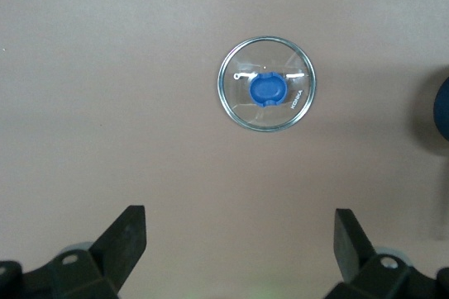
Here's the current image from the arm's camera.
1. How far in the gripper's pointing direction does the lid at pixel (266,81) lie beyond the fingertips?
about 36.6 centimeters
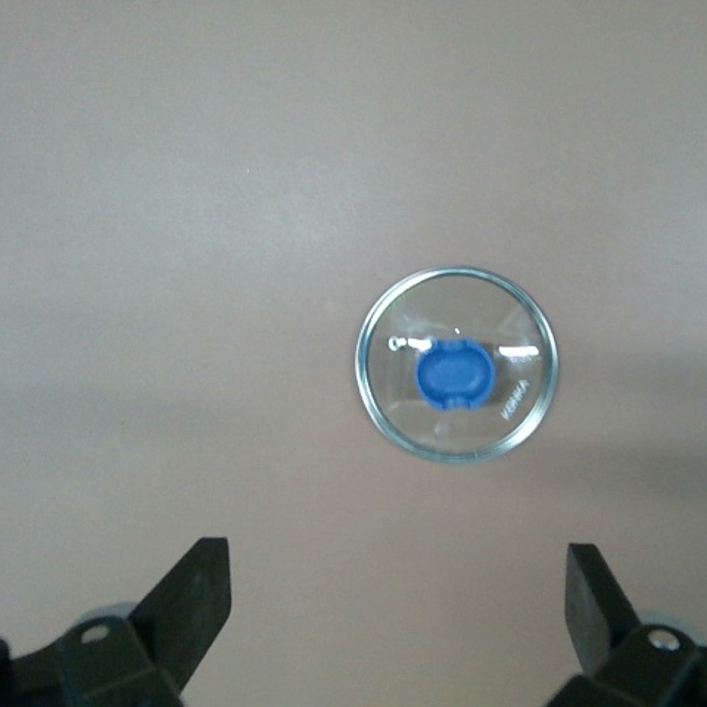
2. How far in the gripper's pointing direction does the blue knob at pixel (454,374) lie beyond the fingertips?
about 28.5 centimeters
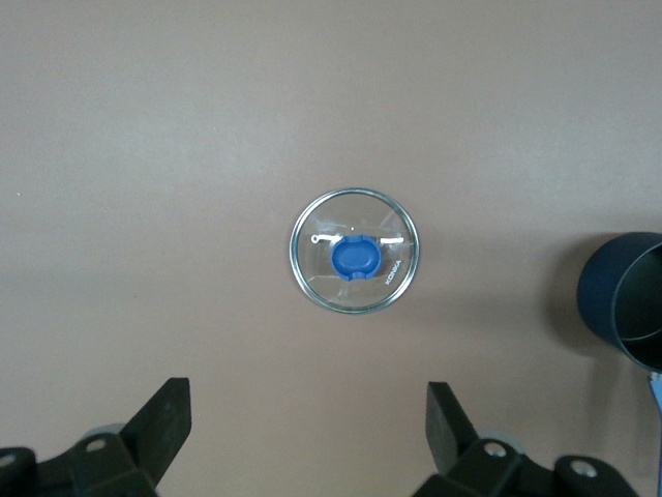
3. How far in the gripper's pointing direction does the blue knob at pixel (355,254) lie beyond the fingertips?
about 33.3 centimeters
